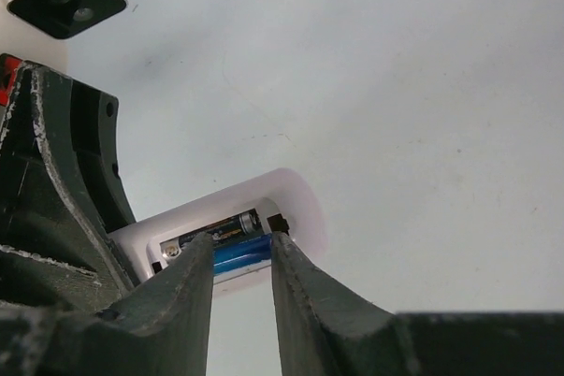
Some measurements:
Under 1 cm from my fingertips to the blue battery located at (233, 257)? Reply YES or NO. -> NO
